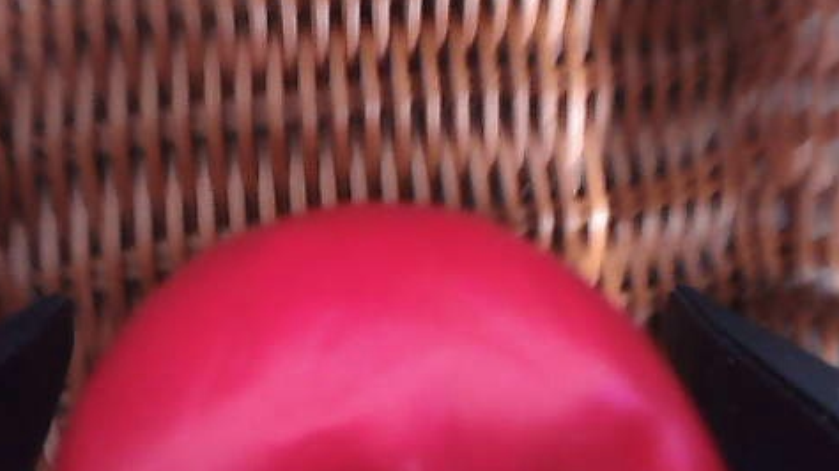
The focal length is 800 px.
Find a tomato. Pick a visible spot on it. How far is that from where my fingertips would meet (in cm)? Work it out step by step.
Where the fingertips would meet: pixel (378, 312), depth ~ 12.3 cm
Tomato: pixel (349, 365), depth ~ 8.0 cm
Forward = object depth - fingertip depth = 8.0 - 12.3 = -4.3 cm
Right of the fingertips ~ -0.3 cm
Down from the fingertips ~ -0.5 cm
Straight-line distance = sqrt(forward**2 + right**2 + down**2) = sqrt((-4.3)**2 + (-0.3)**2 + (-0.5)**2) = 4.3 cm
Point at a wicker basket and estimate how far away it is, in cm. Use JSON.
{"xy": [94, 48], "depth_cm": 13.8}
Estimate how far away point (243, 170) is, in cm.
14.2
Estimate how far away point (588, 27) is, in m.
0.146
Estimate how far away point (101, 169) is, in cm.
14.1
